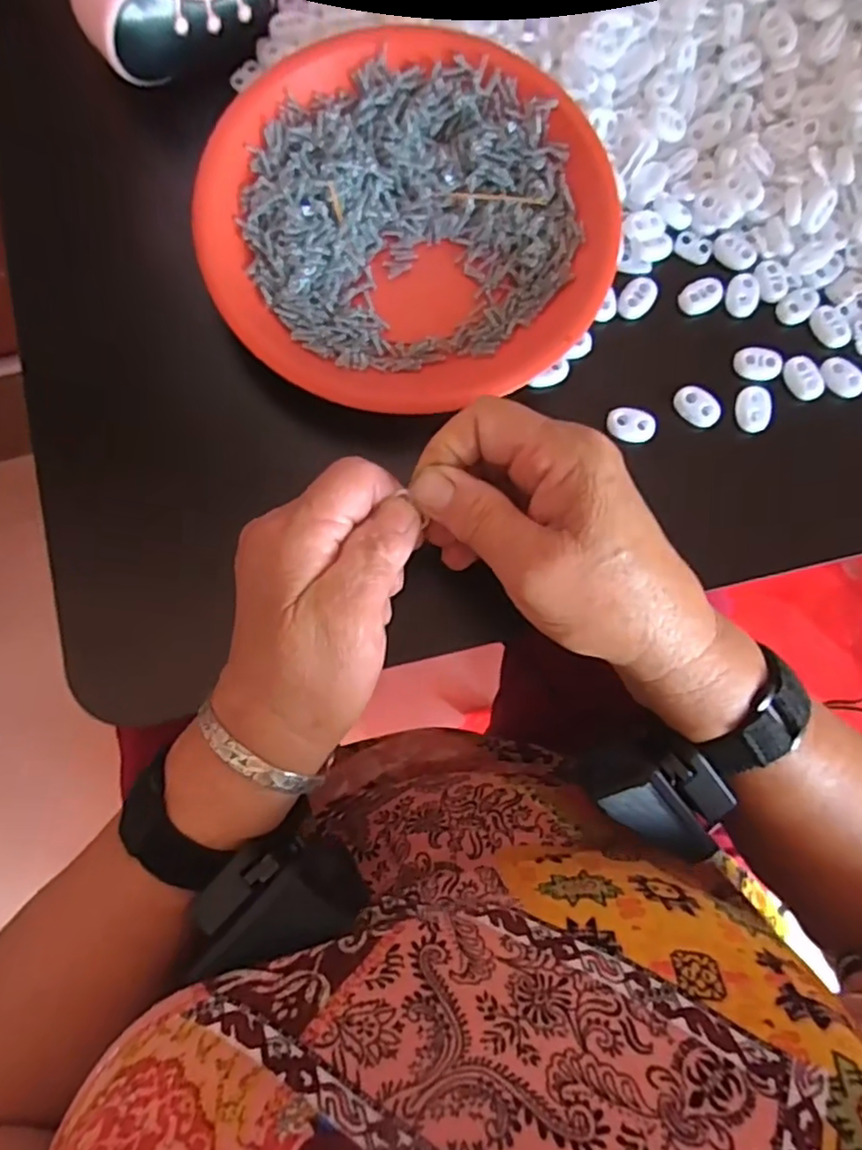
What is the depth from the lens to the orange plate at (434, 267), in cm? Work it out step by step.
Edges: (191, 219), (621, 219)
Real size parallel to the image plane ~ 20.9 cm
Size in pixels = 621 - 191 = 430 px
Focal length ~ 650 px
Depth = focal length * real size / size in pixels = 650 * 20.9 / 430 = 31.6 cm
